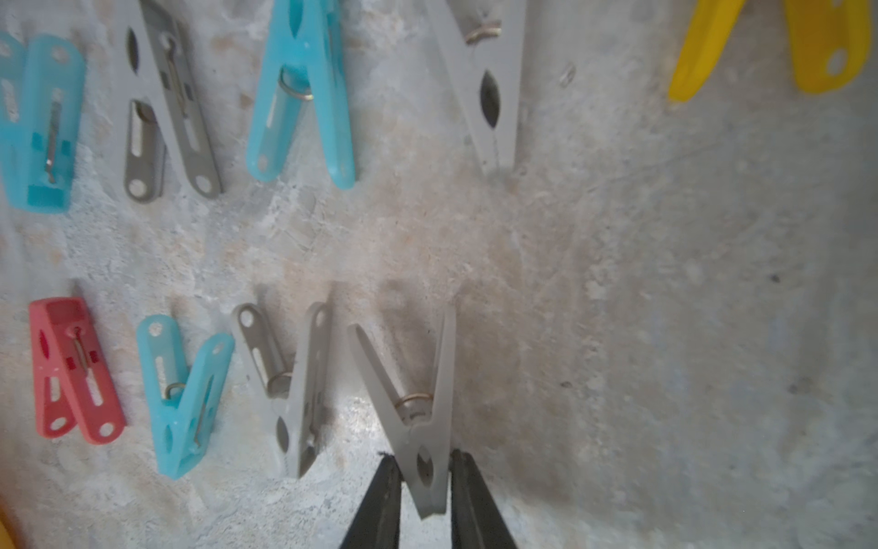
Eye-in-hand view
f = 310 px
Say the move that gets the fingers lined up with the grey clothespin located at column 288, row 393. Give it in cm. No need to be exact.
left 5; up 1
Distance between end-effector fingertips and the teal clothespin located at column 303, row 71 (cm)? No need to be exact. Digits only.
11
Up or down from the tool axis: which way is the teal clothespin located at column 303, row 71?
up
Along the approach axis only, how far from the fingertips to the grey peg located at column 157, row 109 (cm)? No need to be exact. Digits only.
4
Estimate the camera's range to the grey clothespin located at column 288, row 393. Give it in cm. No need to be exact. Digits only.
10
